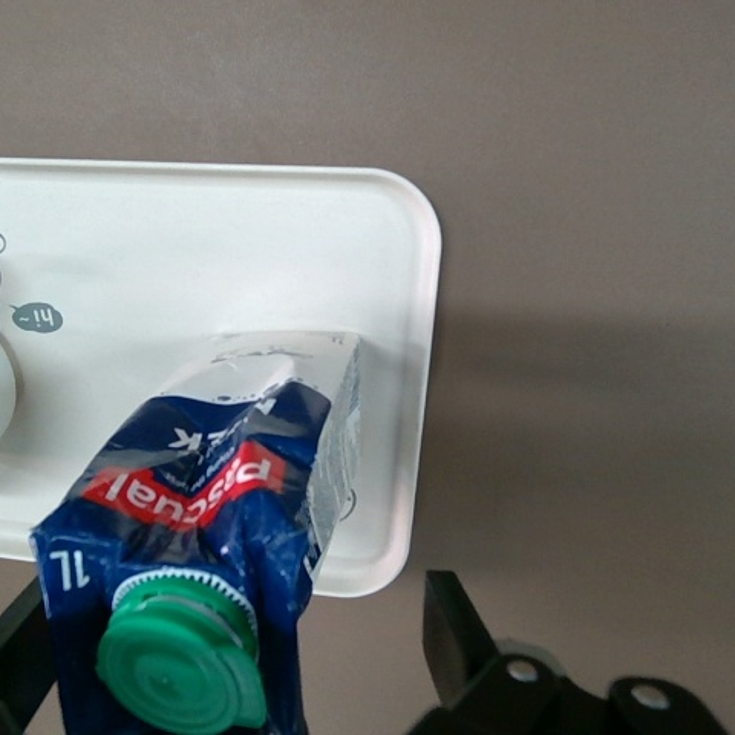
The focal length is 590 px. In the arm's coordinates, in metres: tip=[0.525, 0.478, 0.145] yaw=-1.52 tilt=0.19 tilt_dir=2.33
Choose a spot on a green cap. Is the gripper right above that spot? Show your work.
Green cap: at (176, 657)
Where the gripper would land: (311, 419)
Offset right in the image ≈ -0.004 m
Offset up in the image ≈ 0.019 m (as if seen from straight overhead; perspective puts the point's pixel below the landing spot)
Image right, in the arm's axes = (cos(yaw), sin(yaw)) = (cos(-1.52), sin(-1.52)) = (0.051, -0.999)
Image up, in the arm's axes = (-sin(yaw), cos(yaw)) = (0.999, 0.051)
Move = offset right × image right + offset up × image up = -0.004 × (0.051, -0.999) + 0.019 × (0.999, 0.051) = (0.019, 0.005) m
Target = tip + move = (0.525, 0.478) + (0.019, 0.005) = (0.544, 0.483) m
Distance to move = √(0.019² + 0.005²) = 0.01965 m
Lined up (within 0.02 m)? 0.01965 < 0.02, so yes
